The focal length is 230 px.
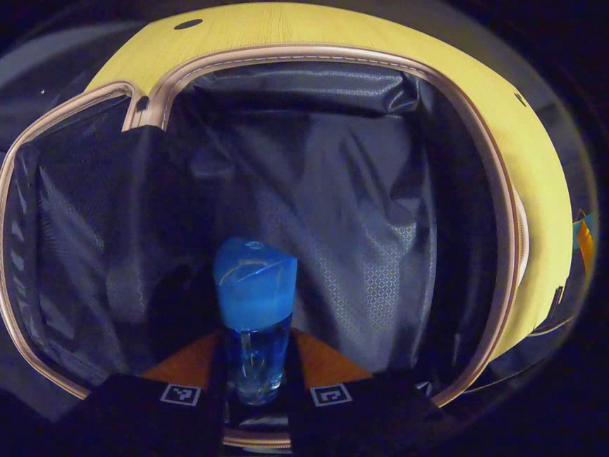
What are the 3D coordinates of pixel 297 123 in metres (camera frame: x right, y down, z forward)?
(-0.002, -0.096, 0.167)

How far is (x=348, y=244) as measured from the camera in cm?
16.7

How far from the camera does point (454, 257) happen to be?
0.145 meters

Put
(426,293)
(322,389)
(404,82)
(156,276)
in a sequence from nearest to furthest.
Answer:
(322,389) < (156,276) < (404,82) < (426,293)

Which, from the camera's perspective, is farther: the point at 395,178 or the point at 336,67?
the point at 395,178

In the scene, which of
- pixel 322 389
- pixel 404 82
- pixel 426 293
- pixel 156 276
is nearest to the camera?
pixel 322 389

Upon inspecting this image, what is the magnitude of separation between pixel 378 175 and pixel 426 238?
69 millimetres

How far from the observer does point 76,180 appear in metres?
0.110

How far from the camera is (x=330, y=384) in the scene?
0.074 meters

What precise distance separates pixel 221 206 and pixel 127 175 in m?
0.073

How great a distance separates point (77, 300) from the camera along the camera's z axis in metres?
0.103

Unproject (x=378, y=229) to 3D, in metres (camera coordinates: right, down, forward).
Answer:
(0.058, 0.001, 0.170)

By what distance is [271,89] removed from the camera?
0.140 metres

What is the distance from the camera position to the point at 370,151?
0.170 meters

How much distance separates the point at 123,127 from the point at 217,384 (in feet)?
0.575

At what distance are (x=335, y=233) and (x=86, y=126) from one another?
24.7 cm

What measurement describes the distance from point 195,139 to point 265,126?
5.7 cm

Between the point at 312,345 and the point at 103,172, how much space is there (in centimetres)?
19.0

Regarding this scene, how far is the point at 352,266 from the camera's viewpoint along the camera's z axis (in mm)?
166

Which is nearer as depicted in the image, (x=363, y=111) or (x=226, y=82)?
(x=226, y=82)

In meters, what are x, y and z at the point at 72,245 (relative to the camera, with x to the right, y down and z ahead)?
(-0.176, 0.015, 0.106)

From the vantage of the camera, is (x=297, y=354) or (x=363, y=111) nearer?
(x=297, y=354)

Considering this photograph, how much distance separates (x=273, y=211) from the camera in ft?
0.538
